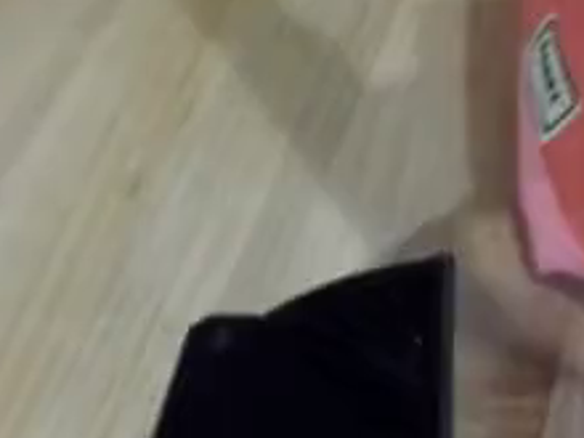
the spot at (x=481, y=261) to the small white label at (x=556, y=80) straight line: 63 mm.
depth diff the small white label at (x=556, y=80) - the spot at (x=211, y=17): -58 mm.
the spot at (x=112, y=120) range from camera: 332 mm.
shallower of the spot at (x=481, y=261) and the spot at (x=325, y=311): The spot at (x=325, y=311).
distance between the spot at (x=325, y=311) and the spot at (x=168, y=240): 163 mm.
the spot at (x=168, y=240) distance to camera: 312 mm.
